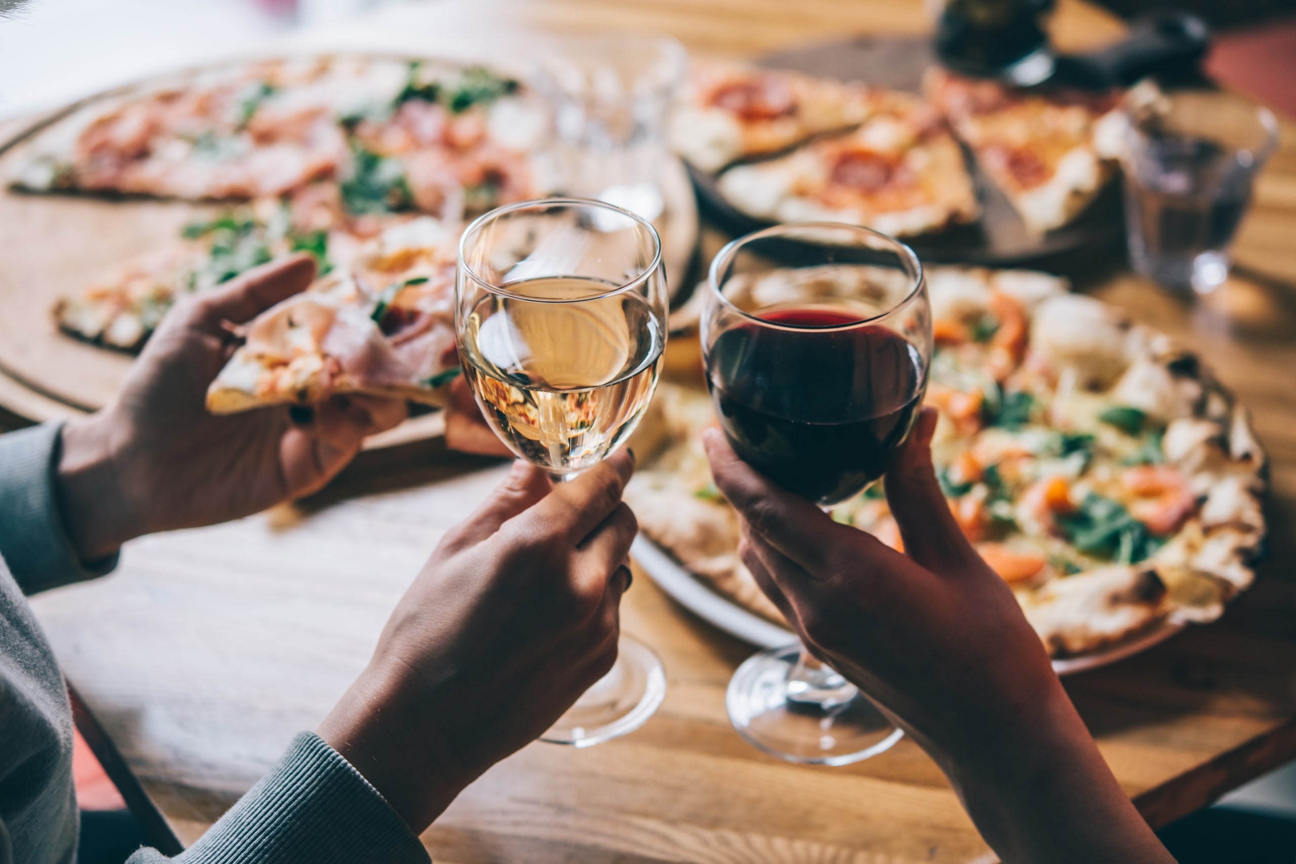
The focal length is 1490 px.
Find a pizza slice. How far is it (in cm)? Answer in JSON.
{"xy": [866, 176], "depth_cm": 94.8}
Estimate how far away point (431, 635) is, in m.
0.492
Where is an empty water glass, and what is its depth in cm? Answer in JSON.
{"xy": [1191, 181], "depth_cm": 79.4}
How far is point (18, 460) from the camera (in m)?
0.631
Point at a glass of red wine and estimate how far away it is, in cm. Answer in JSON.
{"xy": [815, 429], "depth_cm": 49.9}
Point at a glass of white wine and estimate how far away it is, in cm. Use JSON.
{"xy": [568, 373], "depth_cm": 48.8}
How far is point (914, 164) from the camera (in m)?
0.937
